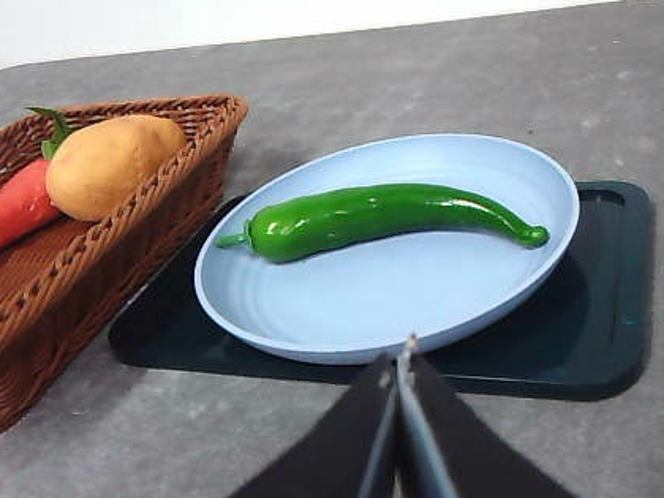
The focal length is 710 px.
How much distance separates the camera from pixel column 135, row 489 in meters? 0.300 m.
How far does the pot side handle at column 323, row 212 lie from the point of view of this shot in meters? I don't see a pot side handle.
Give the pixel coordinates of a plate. column 354, row 299
